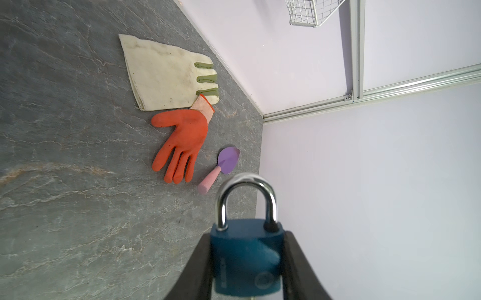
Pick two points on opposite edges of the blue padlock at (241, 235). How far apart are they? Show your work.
Real size: about 3.5 cm
Edges: (210, 235), (283, 235)
Apparent size = 283 - 210 = 73 px
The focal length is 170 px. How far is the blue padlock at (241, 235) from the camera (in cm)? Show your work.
Distance from the camera = focal length * real size / apparent size = 170 * 3.5 / 73 = 8.2 cm
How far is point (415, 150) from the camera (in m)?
0.529
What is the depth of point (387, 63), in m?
0.533
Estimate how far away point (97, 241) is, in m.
0.247
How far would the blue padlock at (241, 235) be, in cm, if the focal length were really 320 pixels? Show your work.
Distance from the camera = focal length * real size / apparent size = 320 * 3.5 / 73 = 15.3 cm
